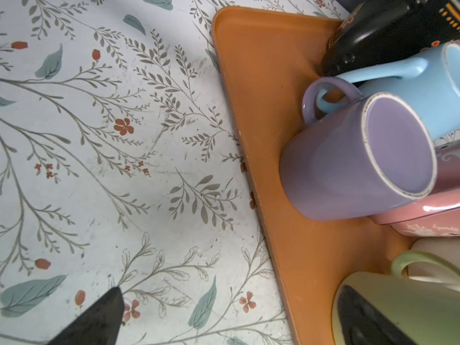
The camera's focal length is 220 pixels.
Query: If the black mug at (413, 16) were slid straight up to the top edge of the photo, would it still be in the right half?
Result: yes
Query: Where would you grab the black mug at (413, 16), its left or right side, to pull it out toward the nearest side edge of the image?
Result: right
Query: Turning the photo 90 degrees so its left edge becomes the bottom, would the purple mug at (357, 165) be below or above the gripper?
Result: above
